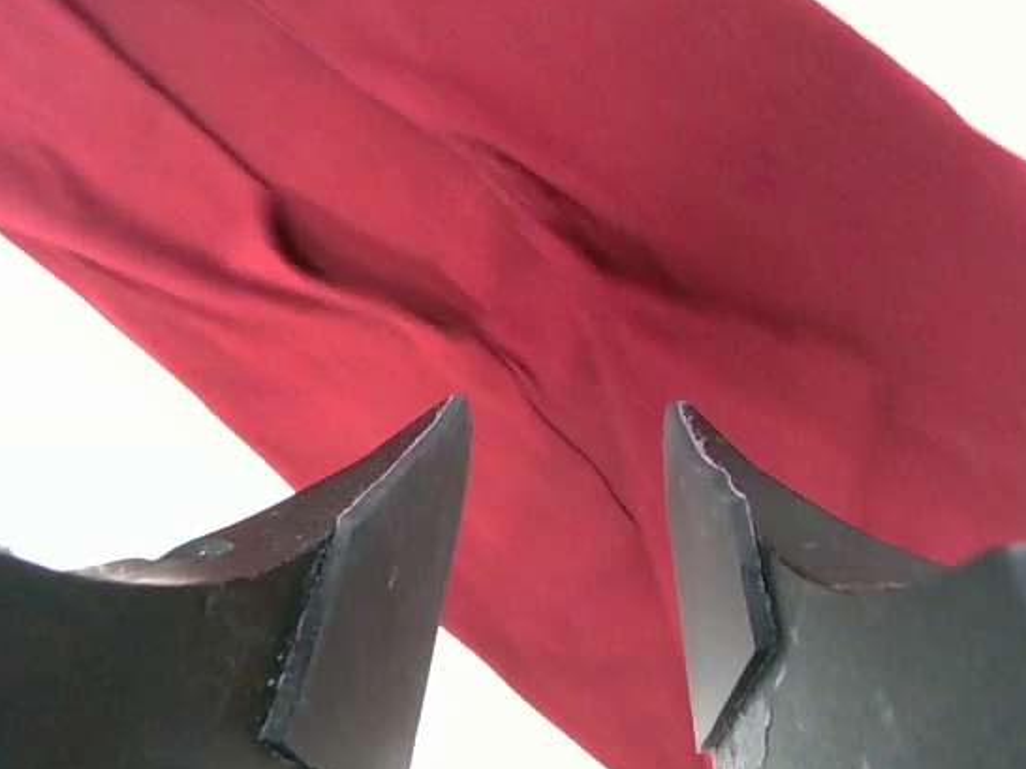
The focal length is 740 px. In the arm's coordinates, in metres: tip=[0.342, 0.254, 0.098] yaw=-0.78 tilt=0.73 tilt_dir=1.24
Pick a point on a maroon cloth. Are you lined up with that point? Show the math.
Maroon cloth: pixel (380, 145)
Where the gripper would land, going straight down: (661, 340)
Gap right in the picture ≈ -0.096 m
Gap up in the picture ≈ 0.054 m
Picture right, in the arm's axes = (cos(yaw), sin(yaw)) = (cos(-0.78), sin(-0.78)) = (0.711, -0.703)
Picture up, in the arm's axes = (-sin(yaw), cos(yaw)) = (0.703, 0.711)
Move = gap right × picture right + gap up × picture up = -0.096 × (0.711, -0.703) + 0.054 × (0.703, 0.711) = (-0.030, 0.106) m
New position = tip + move = (0.342, 0.254) + (-0.030, 0.106) = (0.312, 0.360) m
Distance to move = √((-0.030)² + 0.106²) = 0.110 m
Lined up (within 0.02 m)? 0.110 ≥ 0.02, so no
